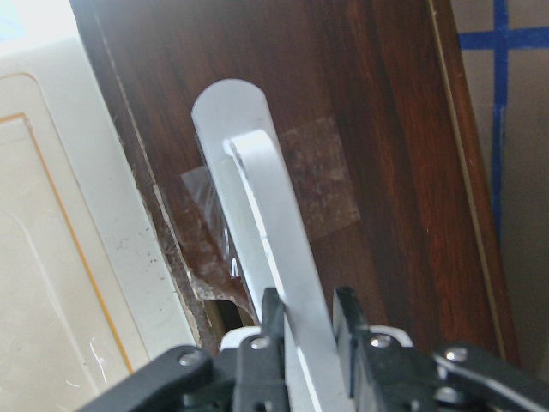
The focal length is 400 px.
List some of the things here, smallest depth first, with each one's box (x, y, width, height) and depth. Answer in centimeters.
- white door handle: [192, 79, 160, 332], 15.5 cm
- blue tape: [507, 27, 42, 23], 19.7 cm
- blue tape: [491, 0, 18, 239], 20.7 cm
- white door: [0, 32, 194, 379], 21.9 cm
- blue tape: [459, 32, 36, 18], 22.5 cm
- brown wooden door frame: [72, 0, 445, 361], 23.4 cm

